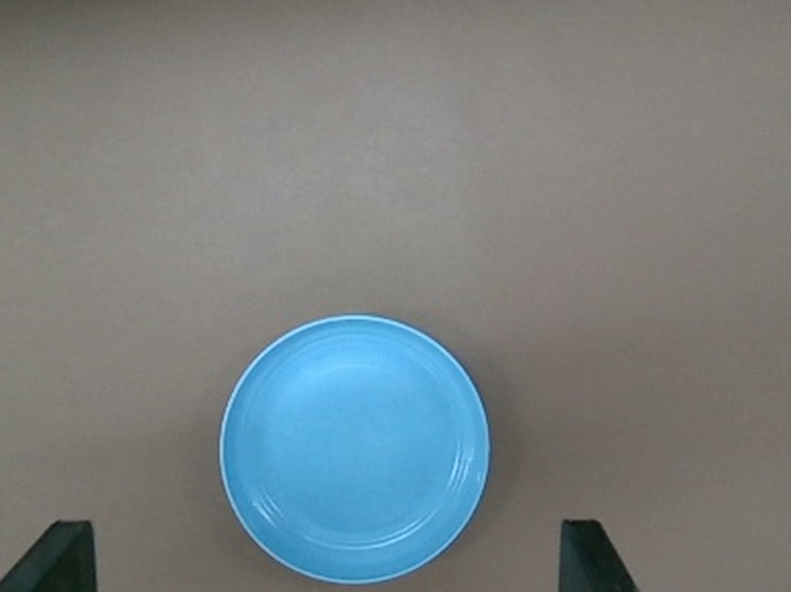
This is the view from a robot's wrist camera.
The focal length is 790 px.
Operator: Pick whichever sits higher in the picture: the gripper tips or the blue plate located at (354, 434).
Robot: The blue plate located at (354, 434).
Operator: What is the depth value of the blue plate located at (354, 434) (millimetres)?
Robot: 598 millimeters.
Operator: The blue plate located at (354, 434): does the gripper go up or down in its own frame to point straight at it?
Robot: Down.
